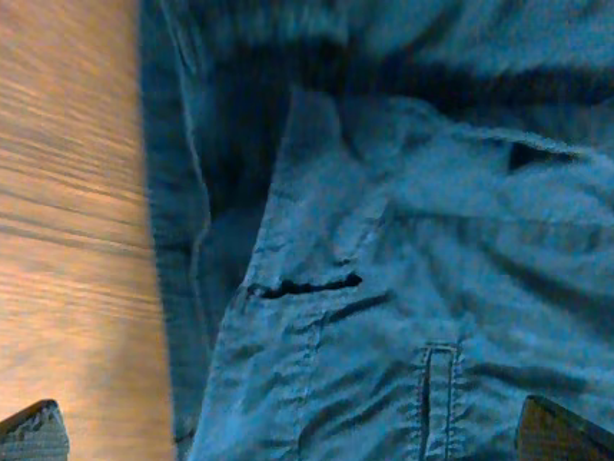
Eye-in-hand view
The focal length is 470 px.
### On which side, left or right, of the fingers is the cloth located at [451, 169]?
right

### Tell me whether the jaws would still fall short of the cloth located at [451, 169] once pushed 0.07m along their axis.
yes

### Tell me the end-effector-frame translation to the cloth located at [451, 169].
0.060m to the right, 0.026m up, 0.101m forward

